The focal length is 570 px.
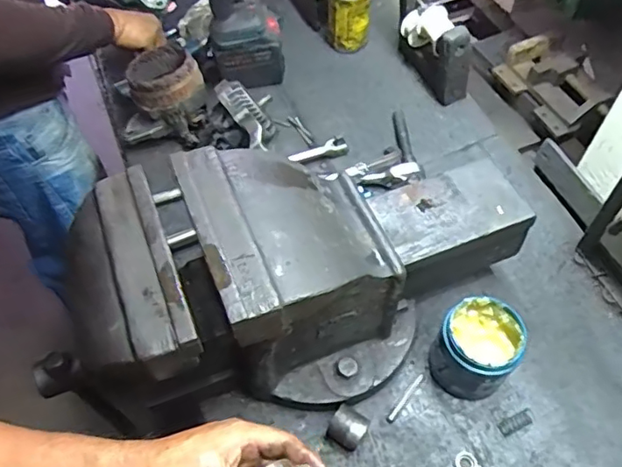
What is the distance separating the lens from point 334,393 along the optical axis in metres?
0.667

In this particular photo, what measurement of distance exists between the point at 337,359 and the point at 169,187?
370 millimetres

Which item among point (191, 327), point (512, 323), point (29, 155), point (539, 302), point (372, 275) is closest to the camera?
point (191, 327)

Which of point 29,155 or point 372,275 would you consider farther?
point 29,155

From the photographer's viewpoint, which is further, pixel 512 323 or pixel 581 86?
pixel 581 86

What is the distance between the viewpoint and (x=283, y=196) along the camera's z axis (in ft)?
1.859

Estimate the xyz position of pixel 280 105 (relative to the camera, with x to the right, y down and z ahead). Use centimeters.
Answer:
(-5.1, -21.7, 96.3)

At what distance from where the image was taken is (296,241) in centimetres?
53.2

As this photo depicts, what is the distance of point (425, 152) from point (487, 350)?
1.192ft

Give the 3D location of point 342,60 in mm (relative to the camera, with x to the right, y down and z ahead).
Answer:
(57, -318, 1045)

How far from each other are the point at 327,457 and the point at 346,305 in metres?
0.197

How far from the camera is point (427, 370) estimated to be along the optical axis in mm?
718

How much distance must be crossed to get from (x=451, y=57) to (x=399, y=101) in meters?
0.129

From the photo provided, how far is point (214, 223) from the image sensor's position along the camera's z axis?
0.516 metres

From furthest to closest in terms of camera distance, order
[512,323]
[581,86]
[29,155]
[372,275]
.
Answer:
[581,86], [29,155], [512,323], [372,275]

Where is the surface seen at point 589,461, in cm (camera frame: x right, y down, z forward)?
(32.1, 26.3, 66.2)

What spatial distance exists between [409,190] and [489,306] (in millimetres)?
165

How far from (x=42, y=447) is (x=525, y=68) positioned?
3.677ft

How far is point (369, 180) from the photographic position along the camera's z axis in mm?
860

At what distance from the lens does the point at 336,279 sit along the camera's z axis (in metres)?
0.513

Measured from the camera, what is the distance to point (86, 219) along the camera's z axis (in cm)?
53.2

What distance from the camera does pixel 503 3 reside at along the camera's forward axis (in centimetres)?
144.3

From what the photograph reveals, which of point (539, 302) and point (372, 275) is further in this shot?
point (539, 302)
